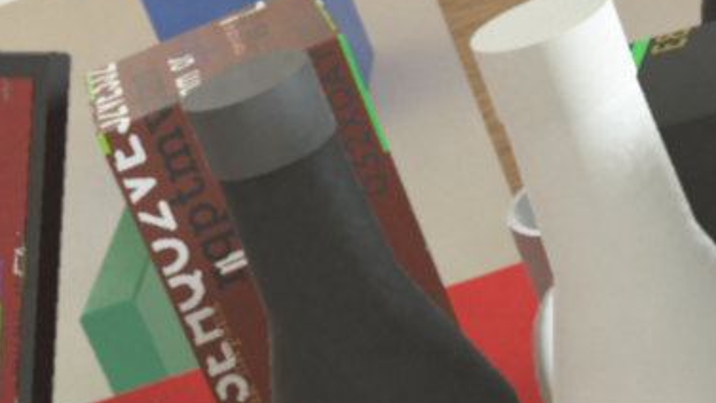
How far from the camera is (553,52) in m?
0.485

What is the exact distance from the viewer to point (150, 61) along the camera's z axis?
0.738m

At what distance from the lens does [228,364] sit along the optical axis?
71.2 cm

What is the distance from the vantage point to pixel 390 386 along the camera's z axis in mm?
541
